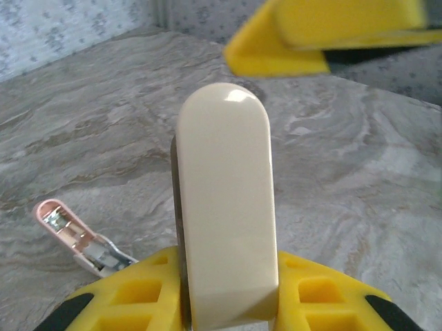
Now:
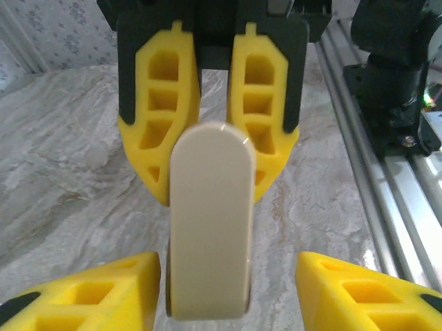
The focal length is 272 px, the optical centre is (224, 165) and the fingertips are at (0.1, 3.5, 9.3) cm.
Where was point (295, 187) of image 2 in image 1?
[376, 252]
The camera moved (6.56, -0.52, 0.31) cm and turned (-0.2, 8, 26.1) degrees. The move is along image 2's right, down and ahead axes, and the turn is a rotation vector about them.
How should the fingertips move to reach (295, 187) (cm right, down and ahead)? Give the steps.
Match in image 1: (376, 252)
Lens distortion: small
With the camera's turn undone = (376, 252) rotated by (0.2, -8, -26.1) degrees = (351, 183)
Parallax in x = 351 - 295 = 56 px
Pixels from centre = 351 - 224 = 127 px
Depth = (focal length * move right - pixels from centre * move ahead) / parallax = (272 * 6.56 - 127 * 0.31) / 56 = (1784.32 - 39.37) / 56 = 1744.95 / 56 = 31.2 cm
Right of the camera = (x - centre x) * depth / focal length = (295 - 224) * 31.2 / 272 = 8.1 cm
Down from the camera = (y - centre y) * depth / focal length = (187 - 165) * 31.2 / 272 = 2.5 cm
From the fingertips = (right, down, depth) - fingertips = (8.1, 2.5, 31.2) - (0.1, 3.5, 9.3) = (8.0, -1.0, 21.9) cm
Between the fingers? no
